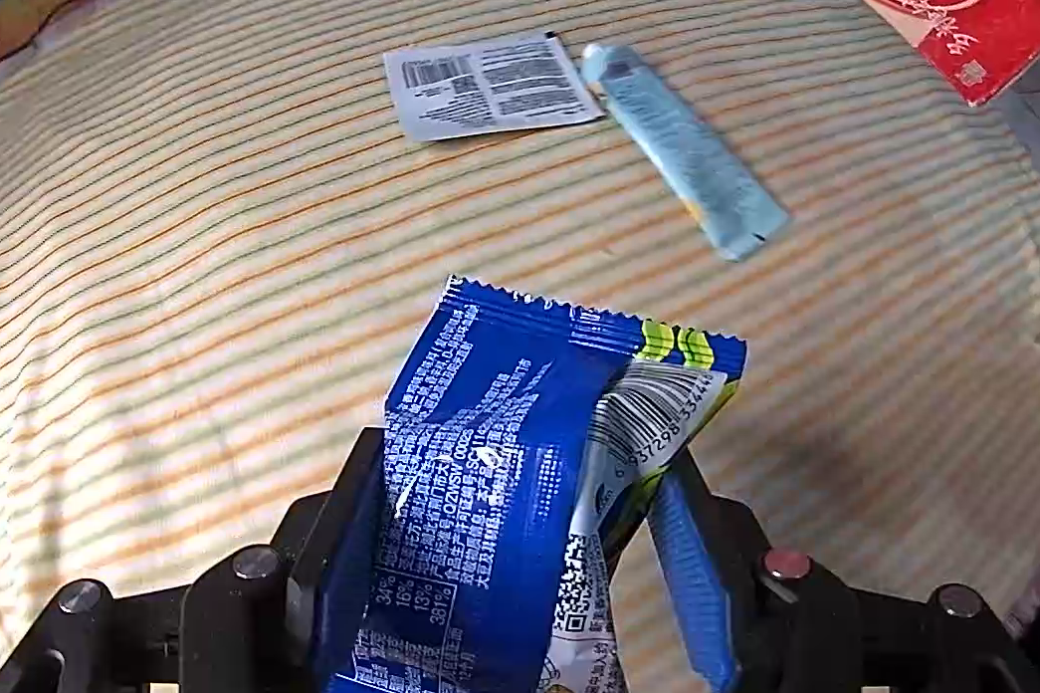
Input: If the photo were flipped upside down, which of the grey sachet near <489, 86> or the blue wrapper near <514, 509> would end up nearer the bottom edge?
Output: The grey sachet
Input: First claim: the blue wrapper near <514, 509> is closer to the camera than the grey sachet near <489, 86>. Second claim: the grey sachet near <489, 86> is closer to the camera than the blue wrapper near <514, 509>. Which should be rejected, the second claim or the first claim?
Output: The second claim
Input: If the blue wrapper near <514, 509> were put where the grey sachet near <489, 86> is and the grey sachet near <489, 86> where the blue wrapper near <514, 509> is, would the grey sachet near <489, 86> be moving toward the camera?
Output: Yes
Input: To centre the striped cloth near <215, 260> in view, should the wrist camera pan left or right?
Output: Left
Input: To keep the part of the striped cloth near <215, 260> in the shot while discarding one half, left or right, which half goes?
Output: Right
